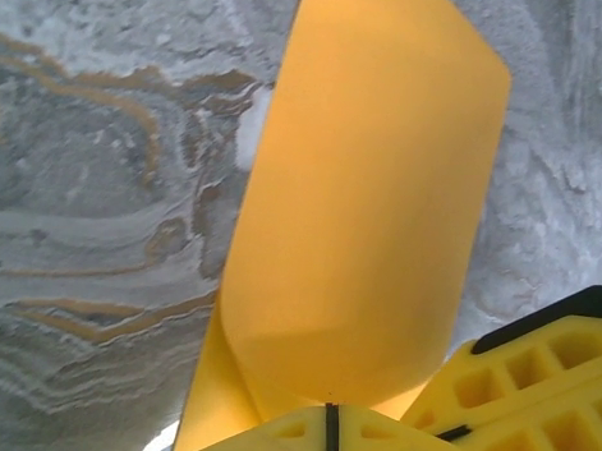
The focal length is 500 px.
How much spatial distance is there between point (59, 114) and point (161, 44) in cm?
2.3

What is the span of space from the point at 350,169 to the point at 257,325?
4.7cm

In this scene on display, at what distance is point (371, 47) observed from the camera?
0.13 metres

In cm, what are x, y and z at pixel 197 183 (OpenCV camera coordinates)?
(-2.0, -0.8, 9.9)

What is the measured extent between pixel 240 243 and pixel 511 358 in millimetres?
68

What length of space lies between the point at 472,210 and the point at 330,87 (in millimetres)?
80

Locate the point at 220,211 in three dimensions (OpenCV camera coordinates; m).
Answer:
(-0.016, -0.003, 0.103)

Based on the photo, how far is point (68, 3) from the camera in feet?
0.27

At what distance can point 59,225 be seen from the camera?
0.08 m

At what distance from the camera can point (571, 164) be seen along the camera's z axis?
251 millimetres

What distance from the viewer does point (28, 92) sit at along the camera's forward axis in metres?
0.08

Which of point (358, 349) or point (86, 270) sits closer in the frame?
point (86, 270)

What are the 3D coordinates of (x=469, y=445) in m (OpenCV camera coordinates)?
(0.035, 0.046, 0.100)

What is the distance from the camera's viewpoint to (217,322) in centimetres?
10.3

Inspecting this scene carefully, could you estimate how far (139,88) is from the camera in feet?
0.30

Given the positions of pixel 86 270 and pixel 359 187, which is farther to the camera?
pixel 359 187

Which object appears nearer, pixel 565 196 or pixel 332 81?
pixel 332 81

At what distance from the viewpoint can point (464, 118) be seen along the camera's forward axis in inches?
6.65

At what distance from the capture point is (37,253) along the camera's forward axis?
0.261ft

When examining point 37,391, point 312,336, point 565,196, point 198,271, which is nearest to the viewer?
point 37,391

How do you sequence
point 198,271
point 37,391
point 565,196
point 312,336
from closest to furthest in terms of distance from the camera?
point 37,391 < point 198,271 < point 312,336 < point 565,196

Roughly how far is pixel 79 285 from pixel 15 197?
0.02 meters
